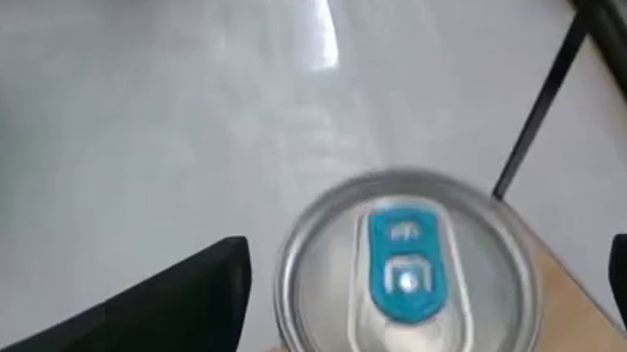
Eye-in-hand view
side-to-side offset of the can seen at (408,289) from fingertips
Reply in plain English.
The lateral shift required before the jaws line up with the can seen at (408,289) is 5 mm to the left.
